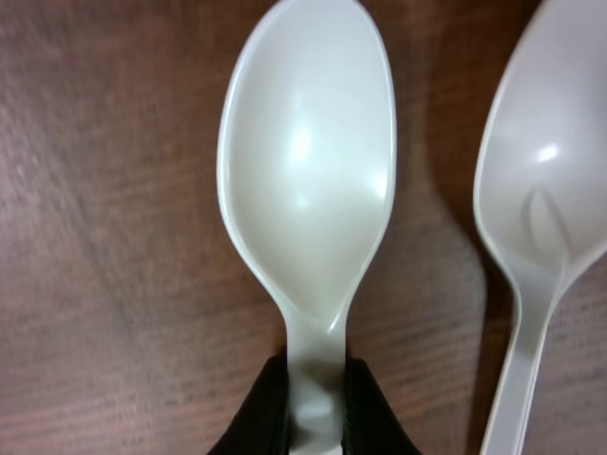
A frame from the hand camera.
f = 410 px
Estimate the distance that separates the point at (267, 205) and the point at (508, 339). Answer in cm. 6.9
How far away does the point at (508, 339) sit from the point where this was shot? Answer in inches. 3.9
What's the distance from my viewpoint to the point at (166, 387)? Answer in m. 0.098
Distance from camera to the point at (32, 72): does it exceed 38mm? Yes
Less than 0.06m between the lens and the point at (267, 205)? No
